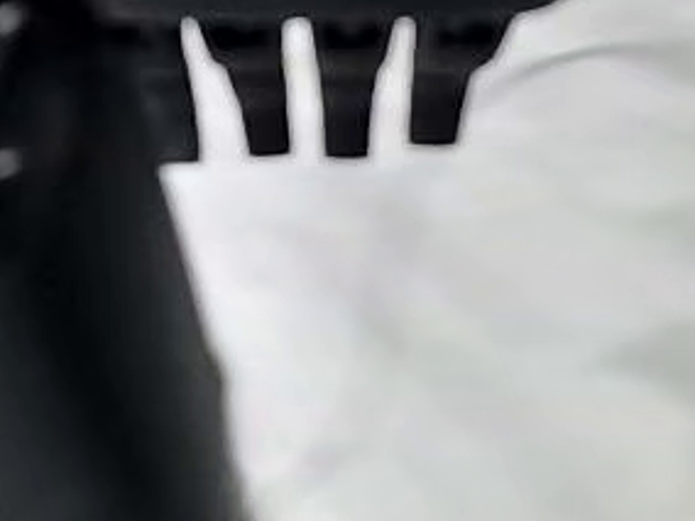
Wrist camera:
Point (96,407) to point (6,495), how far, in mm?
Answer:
13 mm
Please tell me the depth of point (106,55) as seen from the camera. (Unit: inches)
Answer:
2.6 in
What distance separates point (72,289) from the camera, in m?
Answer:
0.066 m
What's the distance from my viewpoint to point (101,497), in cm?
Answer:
8.1 cm
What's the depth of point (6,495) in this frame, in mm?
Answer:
75 mm
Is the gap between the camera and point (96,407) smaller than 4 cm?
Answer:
no
